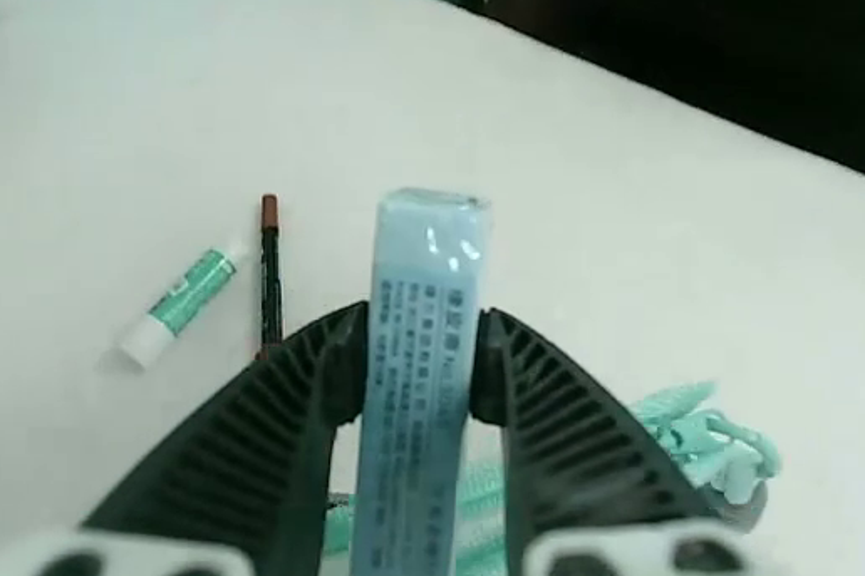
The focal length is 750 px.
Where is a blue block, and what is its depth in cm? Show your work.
Pixel: (416, 382)
Opposite edges: (365, 387), (469, 397)
Apparent span = √((469 − 365)² + (397 − 387)²) = 104 px
Physical span ≈ 1.9 cm
Depth = focal length × physical span / apparent span = 750 × 1.9 / 104 = 13.7 cm
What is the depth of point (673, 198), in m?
0.434
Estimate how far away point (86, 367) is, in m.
0.369
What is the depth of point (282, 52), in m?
0.497
